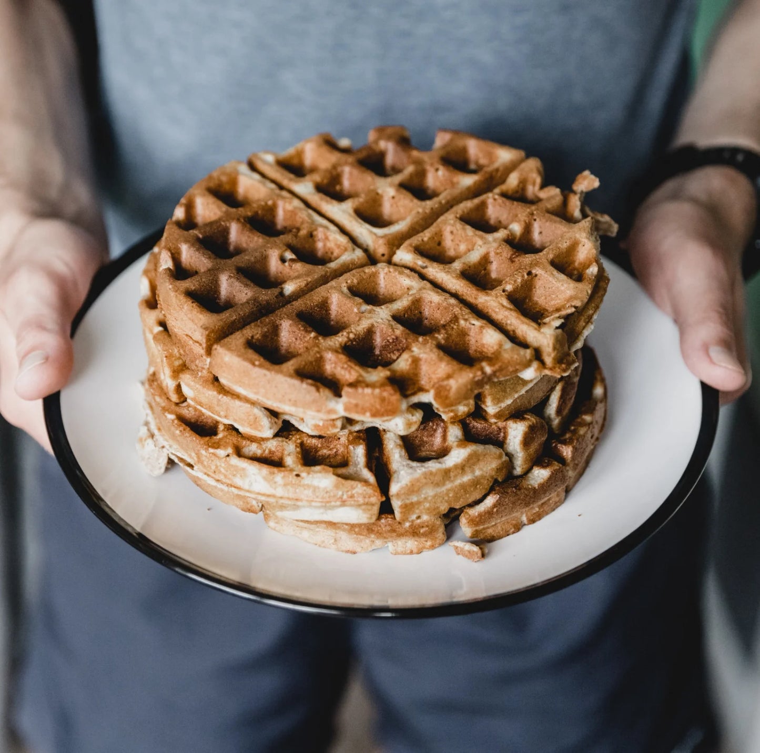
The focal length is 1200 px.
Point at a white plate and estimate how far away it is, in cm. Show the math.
Location: (382, 579)
Edge pixels: (68, 474), (697, 479)
Apparent size = √((697 − 68)² + (479 − 474)²) = 629 px
Actual size ≈ 23.9 cm
Depth = focal length × actual size ÷ apparent size = 1200 × 23.9 ÷ 629 = 45.6 cm
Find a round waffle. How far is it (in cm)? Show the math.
Location: (378, 339)
Edge pixels: (147, 347), (587, 332)
Apparent size = √((587 − 147)² + (347 − 332)²) = 440 px
Actual size ≈ 16.9 cm
Depth = focal length × actual size ÷ apparent size = 1200 × 16.9 ÷ 440 = 46.1 cm
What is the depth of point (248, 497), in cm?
44.9
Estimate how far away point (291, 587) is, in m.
0.42
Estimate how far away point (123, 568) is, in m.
0.59
